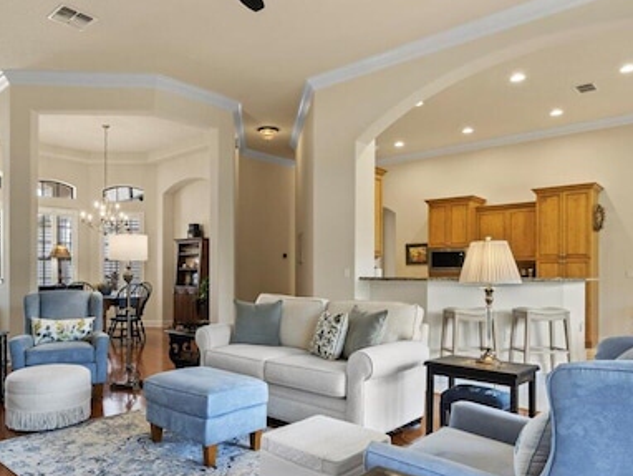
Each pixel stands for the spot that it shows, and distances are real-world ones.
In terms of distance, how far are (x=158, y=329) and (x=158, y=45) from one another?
6.04m

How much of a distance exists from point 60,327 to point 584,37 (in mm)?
5395

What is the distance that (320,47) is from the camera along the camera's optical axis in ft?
16.9

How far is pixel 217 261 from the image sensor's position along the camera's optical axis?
20.8 feet

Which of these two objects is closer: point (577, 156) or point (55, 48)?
point (55, 48)

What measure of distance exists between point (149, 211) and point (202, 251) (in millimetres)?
1790

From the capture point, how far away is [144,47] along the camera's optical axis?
504cm

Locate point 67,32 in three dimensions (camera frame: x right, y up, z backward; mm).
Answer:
(-2443, 1992, -4676)

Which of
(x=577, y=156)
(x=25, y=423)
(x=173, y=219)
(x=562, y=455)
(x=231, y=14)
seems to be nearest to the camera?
(x=562, y=455)

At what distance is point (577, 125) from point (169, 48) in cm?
654

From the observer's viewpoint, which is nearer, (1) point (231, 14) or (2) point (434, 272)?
(1) point (231, 14)

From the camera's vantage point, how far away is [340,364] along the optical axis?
357cm

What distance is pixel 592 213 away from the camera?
799cm

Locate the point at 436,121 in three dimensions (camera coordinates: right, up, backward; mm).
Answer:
(1857, 1801, -7958)

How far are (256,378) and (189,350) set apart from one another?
8.68ft

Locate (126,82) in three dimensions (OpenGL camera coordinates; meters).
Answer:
(-2.30, 1.86, -5.79)

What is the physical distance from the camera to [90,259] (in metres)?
9.63

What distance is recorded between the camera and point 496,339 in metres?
5.67

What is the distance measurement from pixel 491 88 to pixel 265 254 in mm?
5072

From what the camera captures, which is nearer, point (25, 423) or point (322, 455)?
point (322, 455)

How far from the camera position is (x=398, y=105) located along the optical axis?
5.29 m

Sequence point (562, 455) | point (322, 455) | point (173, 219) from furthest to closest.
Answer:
point (173, 219), point (322, 455), point (562, 455)

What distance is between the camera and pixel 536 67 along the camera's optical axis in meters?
5.92
